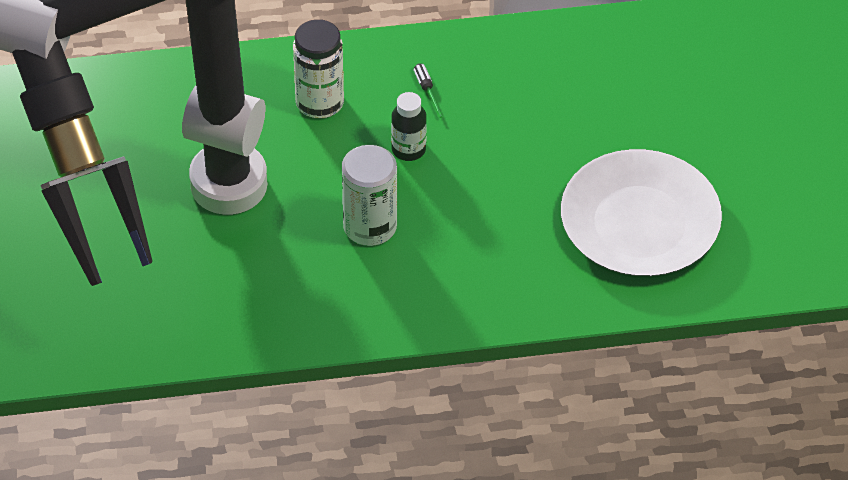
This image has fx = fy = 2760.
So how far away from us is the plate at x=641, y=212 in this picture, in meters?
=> 3.41
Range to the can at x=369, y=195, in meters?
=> 3.30
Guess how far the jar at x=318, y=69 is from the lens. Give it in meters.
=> 3.43
